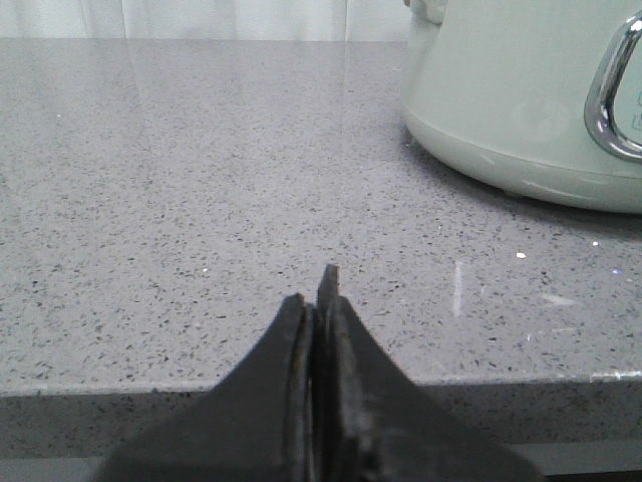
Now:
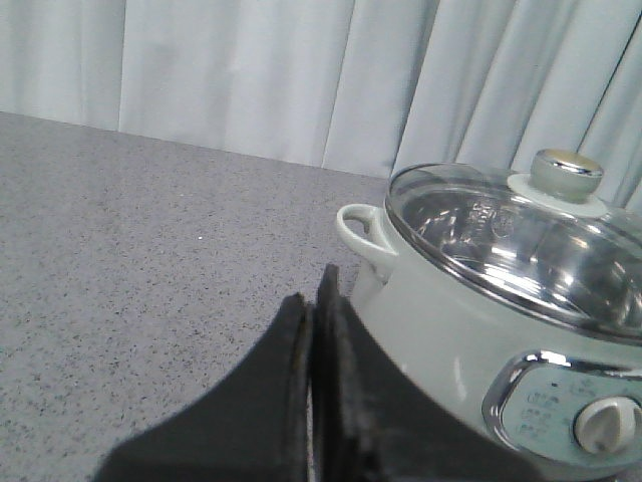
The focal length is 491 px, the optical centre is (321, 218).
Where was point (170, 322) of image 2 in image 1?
[203, 152]
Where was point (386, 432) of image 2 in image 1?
on the gripper
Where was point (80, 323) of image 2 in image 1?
[106, 159]
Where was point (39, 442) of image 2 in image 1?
[72, 241]
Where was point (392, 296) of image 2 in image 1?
[451, 35]
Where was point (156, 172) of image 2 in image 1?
[170, 59]
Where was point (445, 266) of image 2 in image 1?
out of view
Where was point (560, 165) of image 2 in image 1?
out of view
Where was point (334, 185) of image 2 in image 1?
[362, 51]
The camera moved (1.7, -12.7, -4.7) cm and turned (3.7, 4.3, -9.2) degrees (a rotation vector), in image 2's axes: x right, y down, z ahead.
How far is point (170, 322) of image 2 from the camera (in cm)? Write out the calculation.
In image 1: (203, 152)
Lens distortion: small
Corrected for the turn = (203, 152) rotated by (-3.7, -4.3, 9.2) degrees = (174, 162)
Parallax in y = 162 - 322 = -160 px
Pixels from centre = 162 - 218 = -56 px
Depth = (focal length × move down - pixels from centre × move ahead) / parallax = (491 × (-12.7) - (-56) × (-4.7)) / (-160) = (-6235.7 - 263.2) / (-160) = -6498.9 / (-160) = 40.6 cm
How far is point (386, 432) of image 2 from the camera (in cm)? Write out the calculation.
In image 1: it moves with the camera, so can't triangulate
Depth ≈ 6.3 cm
